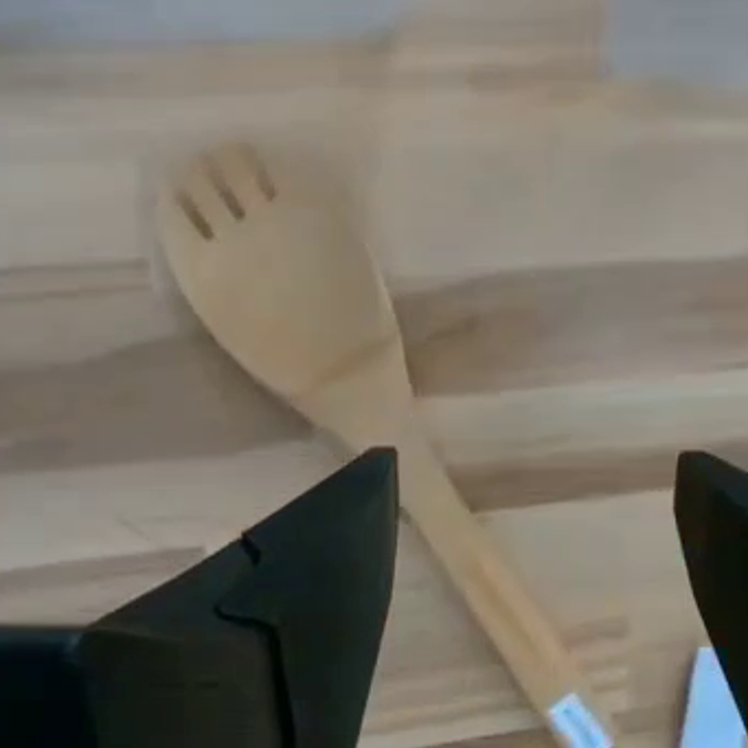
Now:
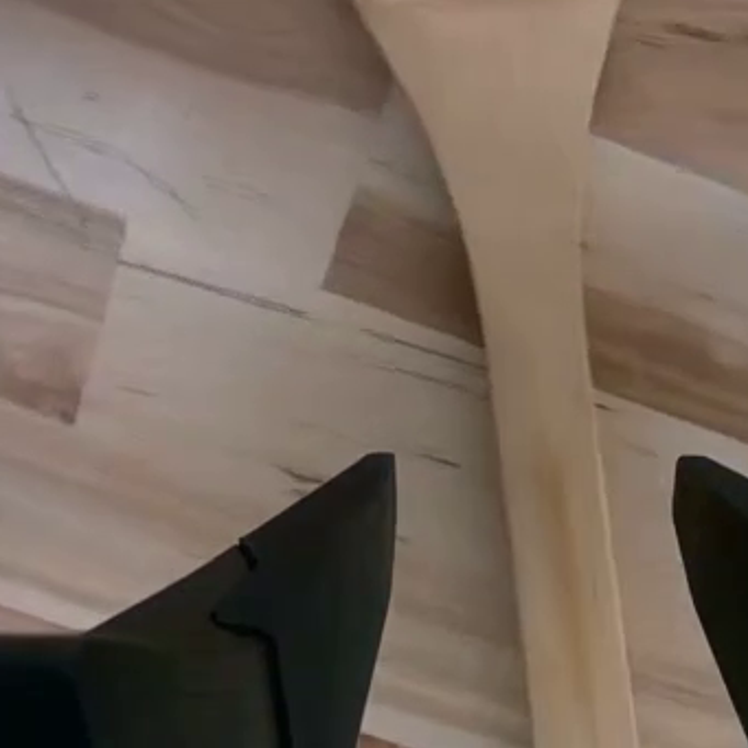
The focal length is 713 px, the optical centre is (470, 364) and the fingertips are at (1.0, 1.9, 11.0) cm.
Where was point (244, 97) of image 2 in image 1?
[240, 461]
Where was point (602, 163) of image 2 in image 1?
[427, 409]
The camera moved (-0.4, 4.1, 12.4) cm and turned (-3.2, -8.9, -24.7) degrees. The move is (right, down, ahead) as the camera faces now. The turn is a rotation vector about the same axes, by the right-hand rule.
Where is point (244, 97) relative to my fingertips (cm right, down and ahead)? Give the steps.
Same point in image 1: (240, 461)
Lens distortion: small
Corrected for the turn = (240, 461) rotated by (3.2, 8.9, 24.7) degrees = (344, 341)
Disparity in y = 341 - 97 = 244 px
Pixels from centre = 341 - 364 = -23 px
Depth = (focal length · move down - pixels from centre · move ahead) / disparity = (713 · 4.1 - (-23) · 12.4) / 244 = (2923.3 - (-285.2)) / 244 = 3208.5 / 244 = 13.1 cm
Right of the camera = (x - centre x) · depth / focal length = (244 - 470) · 13.1 / 713 = -4.2 cm
Down from the camera = (y - centre y) · depth / focal length = (97 - 364) · 13.1 / 713 = -4.9 cm
Offset = (right, down, depth) - fingertips = (-4.2, -4.9, 13.1) - (1.0, 1.9, 11.0) = (-5.2, -6.8, 2.1) cm
Between the fingers? no
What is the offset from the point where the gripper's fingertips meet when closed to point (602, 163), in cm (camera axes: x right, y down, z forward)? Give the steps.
Same point in image 1: (427, 409)
Lens distortion: small
Corrected for the turn = (427, 409) rotated by (3.2, 8.9, 24.7) degrees = (528, 372)
Disparity in y = 372 - 163 = 209 px
Pixels from centre = 372 - 364 = 8 px
Depth = (focal length · move down - pixels from centre · move ahead) / disparity = (713 · 4.1 - 8 · 12.4) / 209 = (2923.3 - 99.2) / 209 = 2824.1 / 209 = 13.5 cm
Right of the camera = (x - centre x) · depth / focal length = (602 - 470) · 13.5 / 713 = 2.5 cm
Down from the camera = (y - centre y) · depth / focal length = (163 - 364) · 13.5 / 713 = -3.8 cm
Offset = (right, down, depth) - fingertips = (2.5, -3.8, 13.5) - (1.0, 1.9, 11.0) = (1.5, -5.7, 2.5) cm
Between the fingers? no
